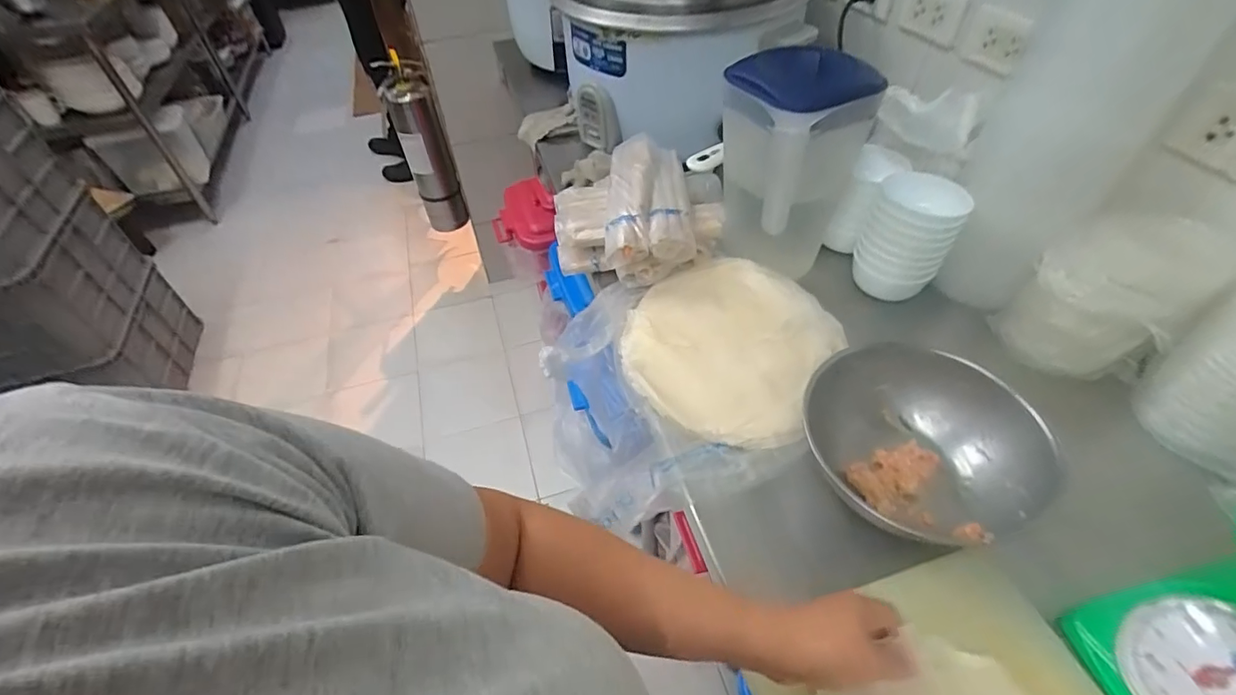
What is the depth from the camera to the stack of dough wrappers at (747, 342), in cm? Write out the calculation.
Edges: (623, 329), (803, 422)
Actual size across the line of sight ~ 25.5 cm
Size in pixels = sqrt((803 - 623)**2 + (422 - 329)**2) = 203 px
Focal length ~ 530 px
Depth = focal length * actual size / size in pixels = 530 * 25.5 / 203 = 66.6 cm
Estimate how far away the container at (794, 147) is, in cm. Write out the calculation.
Edges: (797, 45), (797, 279)
Actual size across the line of sight ~ 30.3 cm
Size in pixels = 279 - 45 = 234 px
Depth = focal length * actual size / size in pixels = 530 * 30.3 / 234 = 68.6 cm
